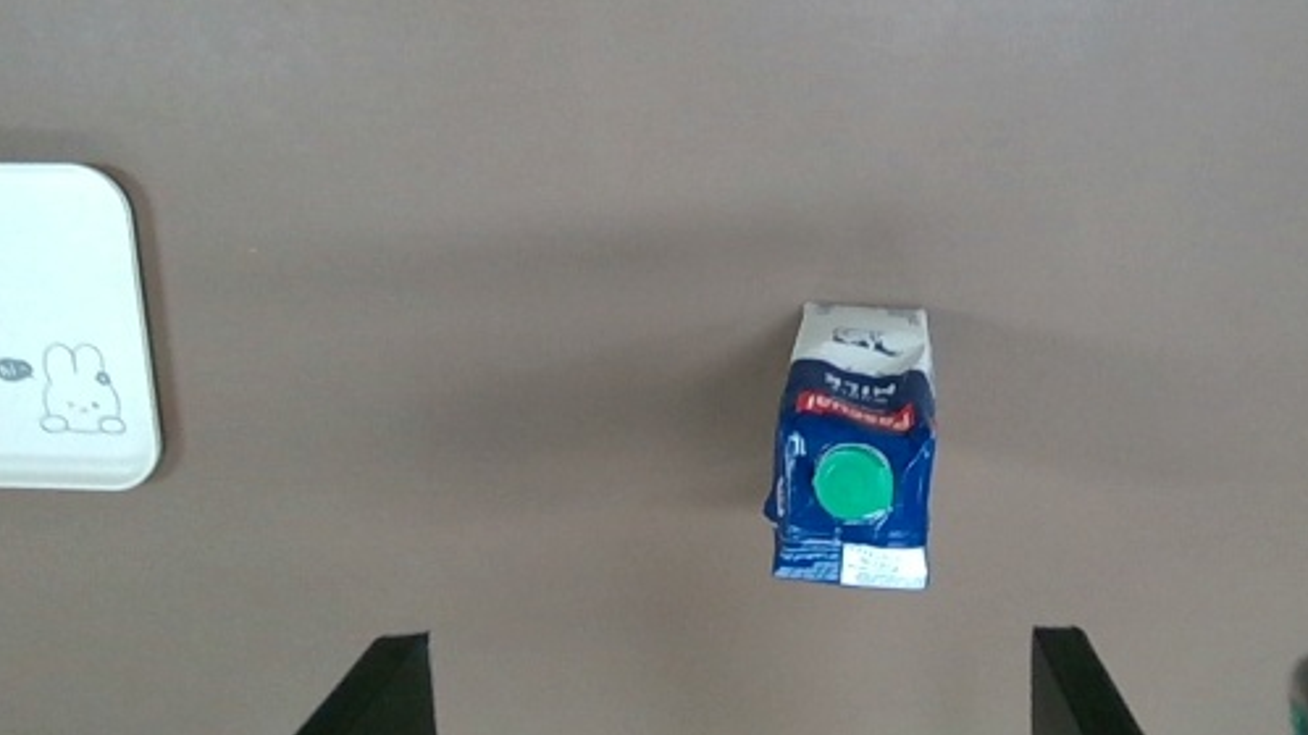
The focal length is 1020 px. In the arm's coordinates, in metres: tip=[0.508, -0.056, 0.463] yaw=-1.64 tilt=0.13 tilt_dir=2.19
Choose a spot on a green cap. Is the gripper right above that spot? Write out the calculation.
Green cap: at (854, 476)
Where the gripper would land: (848, 227)
Offset right in the picture ≈ 0.010 m
Offset up in the picture ≈ -0.088 m
Picture right, in the arm's axes = (cos(yaw), sin(yaw)) = (cos(-1.64), sin(-1.64)) = (-0.069, -0.998)
Picture up, in the arm's axes = (-sin(yaw), cos(yaw)) = (0.998, -0.069)
Move = offset right × picture right + offset up × picture up = 0.010 × (-0.069, -0.998) + (-0.088) × (0.998, -0.069) = (-0.089, -0.004) m
Target = tip + move = (0.508, -0.056) + (-0.089, -0.004) = (0.419, -0.060) m
Distance to move = √((-0.089)² + (-0.004)²) = 0.089 m
Lined up (within 0.02 m)? 0.089 ≥ 0.02, so no
